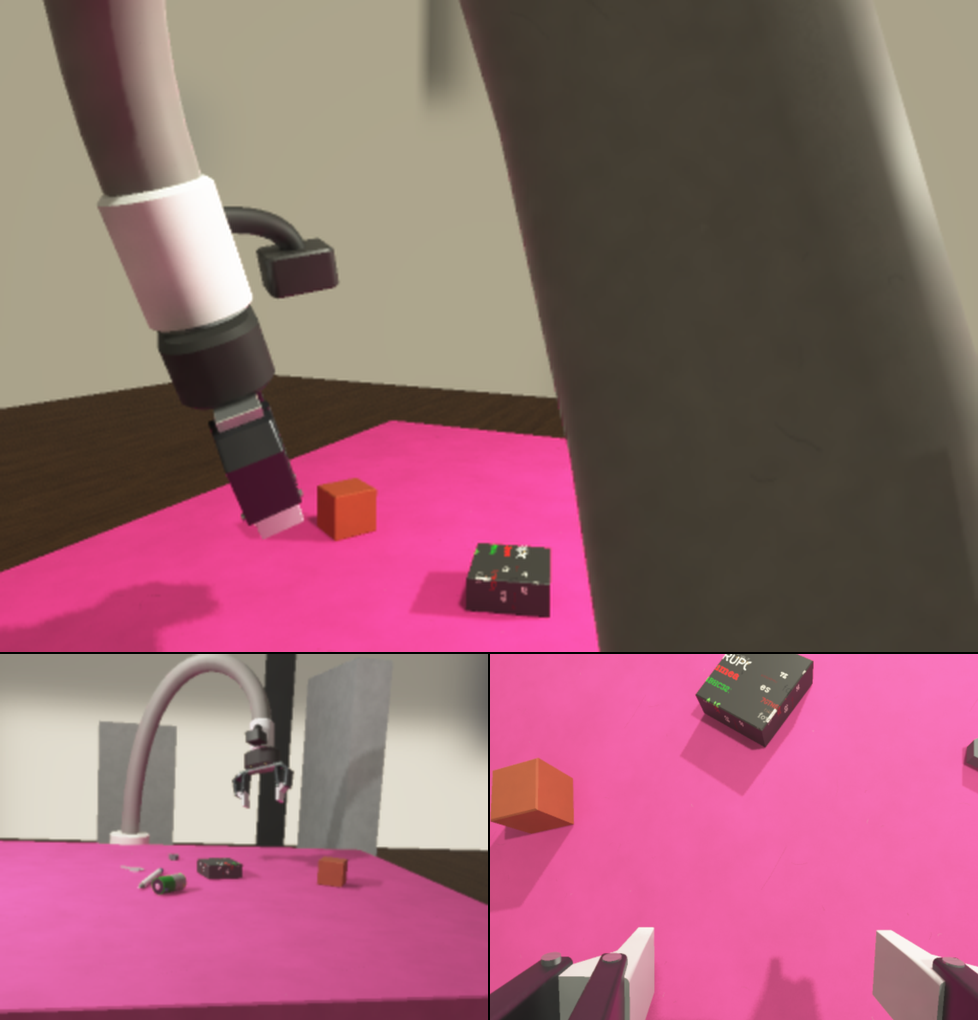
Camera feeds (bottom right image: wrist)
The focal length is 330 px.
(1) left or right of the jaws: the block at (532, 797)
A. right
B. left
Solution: B.
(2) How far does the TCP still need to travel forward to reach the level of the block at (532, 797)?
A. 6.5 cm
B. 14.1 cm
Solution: B.
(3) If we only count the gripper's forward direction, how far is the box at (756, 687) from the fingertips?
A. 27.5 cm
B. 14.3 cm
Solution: B.
